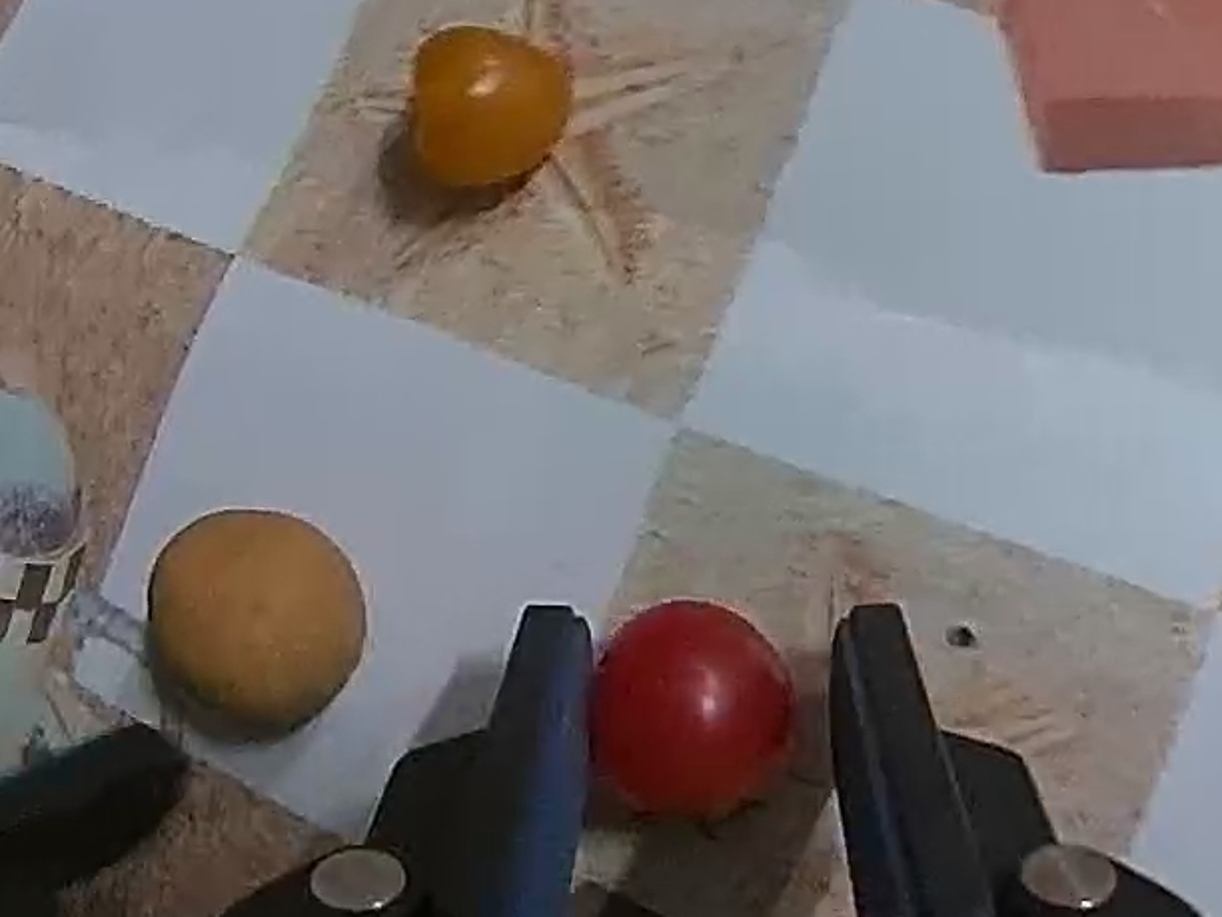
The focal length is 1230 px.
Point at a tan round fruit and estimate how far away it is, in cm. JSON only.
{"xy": [252, 620], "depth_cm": 12.6}
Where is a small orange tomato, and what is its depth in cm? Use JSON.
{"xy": [492, 106], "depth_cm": 14.4}
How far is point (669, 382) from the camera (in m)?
0.146
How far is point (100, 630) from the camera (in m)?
0.149
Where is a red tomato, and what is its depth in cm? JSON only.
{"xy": [691, 706], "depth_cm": 11.7}
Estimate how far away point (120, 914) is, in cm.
13.8
